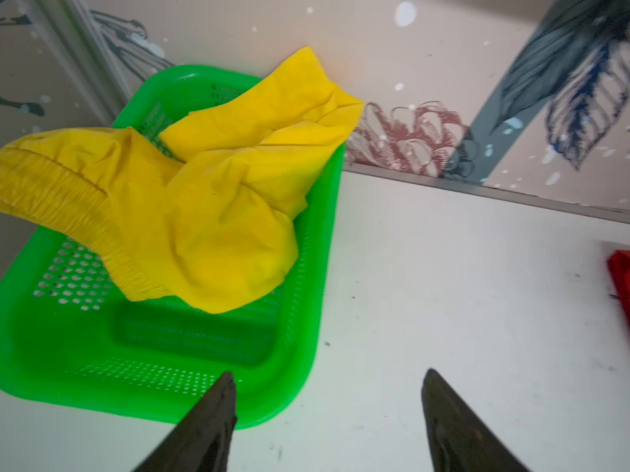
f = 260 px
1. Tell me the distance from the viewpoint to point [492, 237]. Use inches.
Looks like 16 inches.
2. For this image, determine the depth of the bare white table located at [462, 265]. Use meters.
Estimated at 0.39 meters.
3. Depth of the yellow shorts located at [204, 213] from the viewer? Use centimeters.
27 centimeters, roughly.
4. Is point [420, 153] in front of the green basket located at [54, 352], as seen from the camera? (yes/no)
No
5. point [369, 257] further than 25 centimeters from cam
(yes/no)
Yes
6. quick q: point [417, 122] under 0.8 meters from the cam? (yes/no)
Yes
